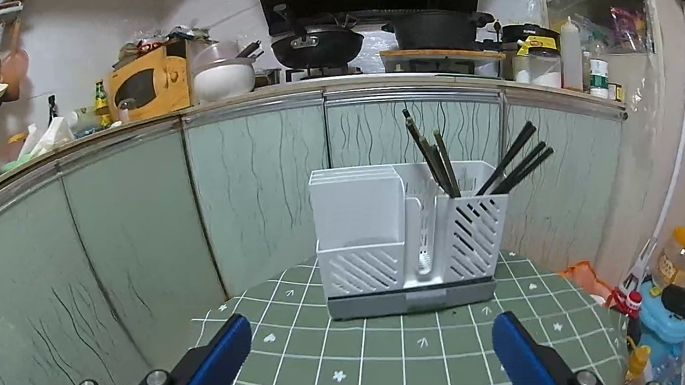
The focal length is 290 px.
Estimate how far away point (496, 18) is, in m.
0.946
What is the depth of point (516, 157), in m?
0.684
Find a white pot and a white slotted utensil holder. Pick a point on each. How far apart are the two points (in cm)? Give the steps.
White pot: pixel (230, 78), depth ≈ 65.8 cm
White slotted utensil holder: pixel (453, 237), depth ≈ 35.1 cm
Gap in the image plane ≈ 65.3 cm
Depth gap = 65.8 - 35.1 = 30.7 cm
Total distance = √(gap in the image plane² + depth gap²) = √(65.3² + 30.7²) = 72.2 cm
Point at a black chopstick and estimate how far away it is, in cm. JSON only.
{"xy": [548, 152], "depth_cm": 27.4}
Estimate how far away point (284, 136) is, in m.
0.719
